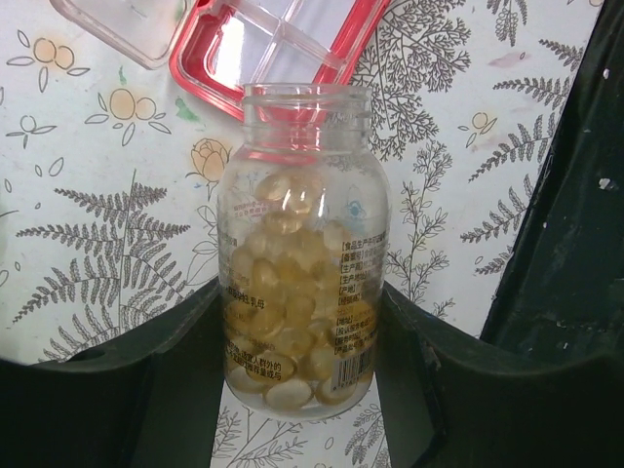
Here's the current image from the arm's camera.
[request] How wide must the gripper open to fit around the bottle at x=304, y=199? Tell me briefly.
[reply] Approximately 4.8 cm.
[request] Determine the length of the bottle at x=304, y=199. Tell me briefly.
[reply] Looks like 8.9 cm.
